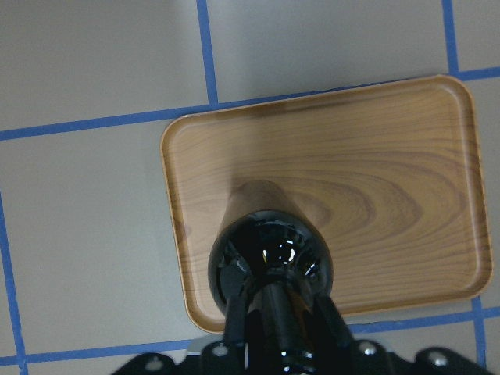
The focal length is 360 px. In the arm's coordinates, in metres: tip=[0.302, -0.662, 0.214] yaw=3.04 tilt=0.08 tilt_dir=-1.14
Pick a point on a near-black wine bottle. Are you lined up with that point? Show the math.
Near-black wine bottle: pixel (269, 253)
Spot straight below the gripper: (280, 318)
Offset right in the picture ≈ -0.004 m
Offset up in the picture ≈ 0.023 m
Picture right, in the arm's axes = (cos(yaw), sin(yaw)) = (cos(3.04), sin(3.04)) = (-0.995, 0.101)
Picture up, in the arm's axes = (-sin(yaw), cos(yaw)) = (-0.101, -0.995)
Move = offset right × picture right + offset up × picture up = -0.004 × (-0.995, 0.101) + 0.023 × (-0.101, -0.995) = (0.002, -0.023) m
Target = tip + move = (0.302, -0.662) + (0.002, -0.023) = (0.304, -0.685) m
Length of the move = √(0.002² + (-0.023)²) = 0.023 m
Lined up (within 0.02 m)? 0.023 ≥ 0.02, so no
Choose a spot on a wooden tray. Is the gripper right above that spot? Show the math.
Wooden tray: pixel (391, 180)
Spot straight below the gripper: (280, 318)
Offset right in the picture ≈ 0.119 m
Offset up in the picture ≈ 0.057 m
Picture right, in the arm's axes = (cos(yaw), sin(yaw)) = (cos(3.04), sin(3.04)) = (-0.995, 0.101)
Picture up, in the arm's axes = (-sin(yaw), cos(yaw)) = (-0.101, -0.995)
Move = offset right × picture right + offset up × picture up = 0.119 × (-0.995, 0.101) + 0.057 × (-0.101, -0.995) = (-0.124, -0.045) m
Target = tip + move = (0.302, -0.662) + (-0.124, -0.045) = (0.178, -0.707) m
Length of the move = √((-0.124)² + (-0.045)²) = 0.132 m
Lined up (within 0.02 m)? 0.132 ≥ 0.02, so no
